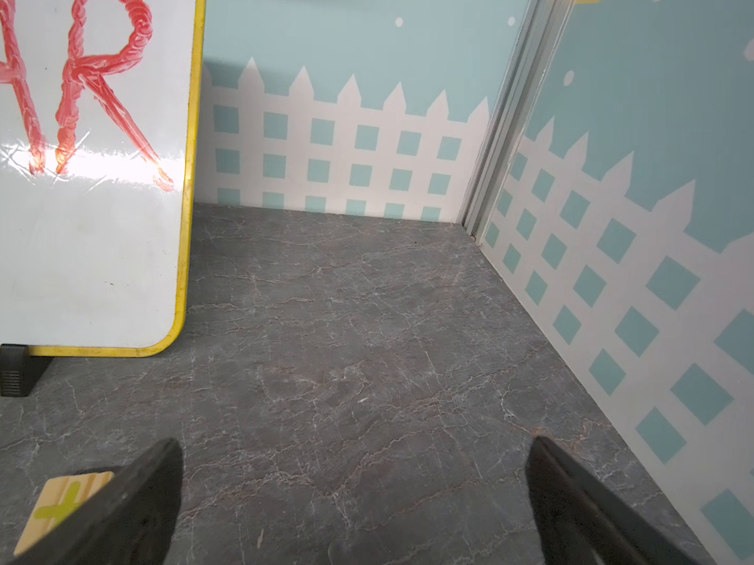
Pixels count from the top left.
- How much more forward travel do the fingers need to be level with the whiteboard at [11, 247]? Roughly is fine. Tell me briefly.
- 13 centimetres or so.
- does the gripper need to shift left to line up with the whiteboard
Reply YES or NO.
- YES
